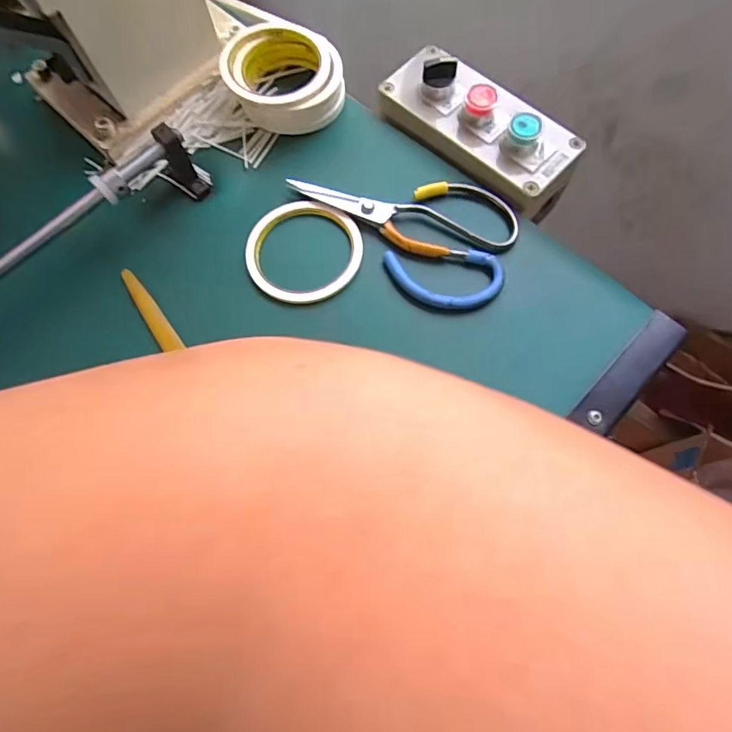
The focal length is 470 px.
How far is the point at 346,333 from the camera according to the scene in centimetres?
36.8

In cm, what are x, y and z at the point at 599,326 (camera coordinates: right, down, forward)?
(17.8, -3.0, 36.0)

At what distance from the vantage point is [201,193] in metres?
0.403

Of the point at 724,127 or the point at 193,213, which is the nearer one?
the point at 193,213

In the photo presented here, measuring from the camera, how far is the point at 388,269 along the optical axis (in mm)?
369

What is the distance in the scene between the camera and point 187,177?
0.396 meters

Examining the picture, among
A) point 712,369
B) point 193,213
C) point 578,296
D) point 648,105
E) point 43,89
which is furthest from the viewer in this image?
point 712,369

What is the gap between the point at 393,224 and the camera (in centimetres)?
38.1

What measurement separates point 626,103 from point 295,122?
2.278 feet

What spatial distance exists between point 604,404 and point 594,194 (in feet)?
2.917

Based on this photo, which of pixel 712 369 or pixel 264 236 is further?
pixel 712 369

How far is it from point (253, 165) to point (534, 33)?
65.3cm

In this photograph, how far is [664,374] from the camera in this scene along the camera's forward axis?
3.849 feet

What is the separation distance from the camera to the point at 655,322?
350mm

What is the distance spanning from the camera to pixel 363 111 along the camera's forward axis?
1.424 feet

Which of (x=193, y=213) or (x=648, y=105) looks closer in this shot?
(x=193, y=213)

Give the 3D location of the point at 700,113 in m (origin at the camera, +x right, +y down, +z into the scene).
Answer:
(0.534, -0.402, 0.752)

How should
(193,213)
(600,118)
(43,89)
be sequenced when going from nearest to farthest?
1. (193,213)
2. (43,89)
3. (600,118)

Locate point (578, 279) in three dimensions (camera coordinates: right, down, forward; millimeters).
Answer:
(165, -68, 367)

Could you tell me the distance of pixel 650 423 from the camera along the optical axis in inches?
40.14

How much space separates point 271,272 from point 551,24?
2.381ft

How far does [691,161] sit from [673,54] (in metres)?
0.187

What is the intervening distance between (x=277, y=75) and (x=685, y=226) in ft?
2.859
